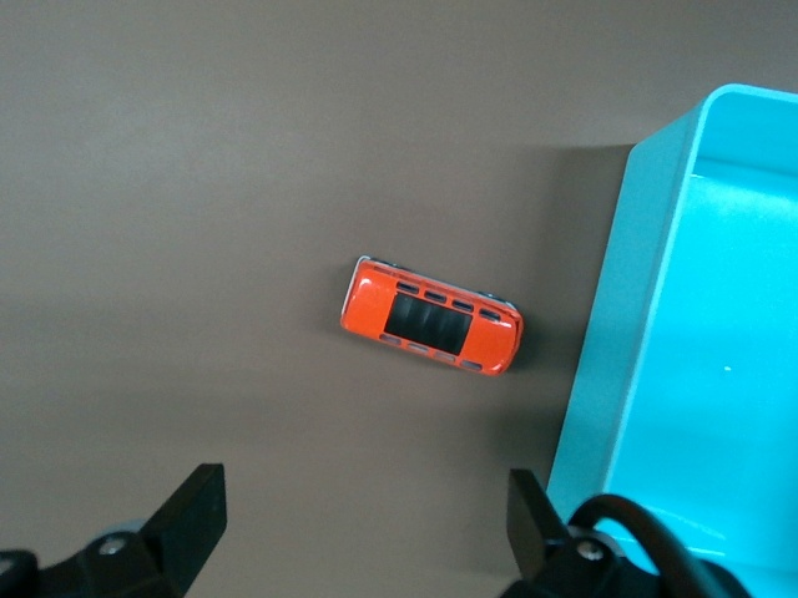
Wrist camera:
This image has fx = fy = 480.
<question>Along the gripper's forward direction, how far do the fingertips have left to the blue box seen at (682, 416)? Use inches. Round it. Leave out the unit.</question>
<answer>8</answer>
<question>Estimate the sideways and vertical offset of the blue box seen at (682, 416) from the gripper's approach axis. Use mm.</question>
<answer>225 to the right / 51 down</answer>
